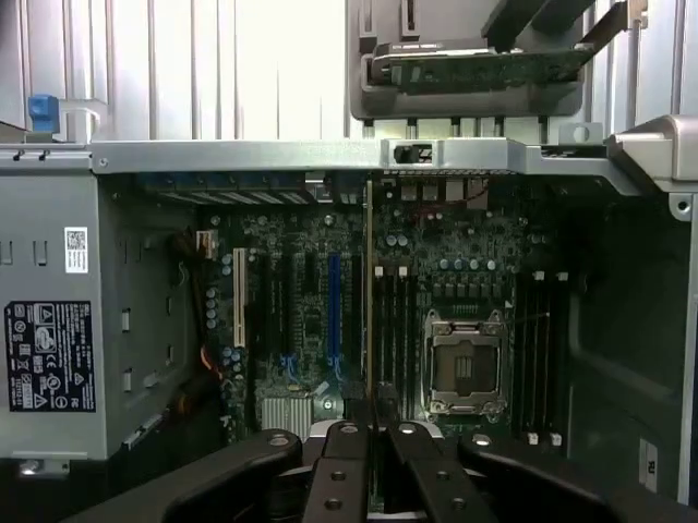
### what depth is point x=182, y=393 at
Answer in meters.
0.321 m.

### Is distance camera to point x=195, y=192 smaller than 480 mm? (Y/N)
Y

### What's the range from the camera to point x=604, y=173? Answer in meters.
Close to 0.241 m.

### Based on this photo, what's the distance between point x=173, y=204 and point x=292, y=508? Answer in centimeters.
I get 28.9 cm.

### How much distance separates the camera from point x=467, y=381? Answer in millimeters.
382 mm, roughly.

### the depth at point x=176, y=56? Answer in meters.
The camera is 0.390 m from point x=176, y=56.

